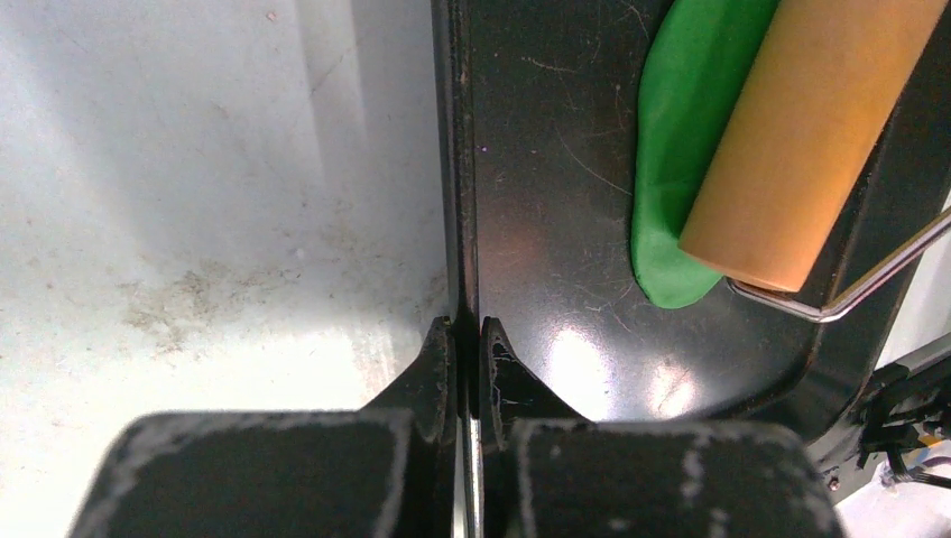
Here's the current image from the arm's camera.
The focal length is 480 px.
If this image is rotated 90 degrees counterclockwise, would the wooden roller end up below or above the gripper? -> above
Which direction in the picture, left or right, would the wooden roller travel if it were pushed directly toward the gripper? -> left
